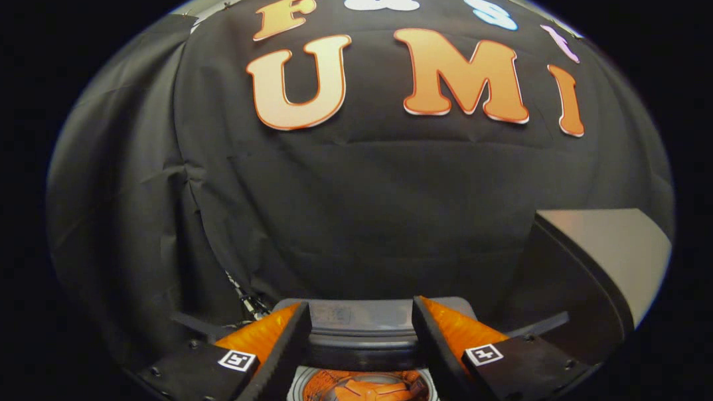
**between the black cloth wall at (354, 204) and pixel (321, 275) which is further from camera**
pixel (321, 275)

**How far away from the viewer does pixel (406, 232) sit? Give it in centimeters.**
59.4

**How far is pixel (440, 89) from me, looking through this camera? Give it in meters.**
0.446

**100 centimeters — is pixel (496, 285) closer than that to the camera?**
Yes.

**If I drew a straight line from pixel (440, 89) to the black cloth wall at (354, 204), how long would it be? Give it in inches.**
16.9

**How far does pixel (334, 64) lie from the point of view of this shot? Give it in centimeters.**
46.1

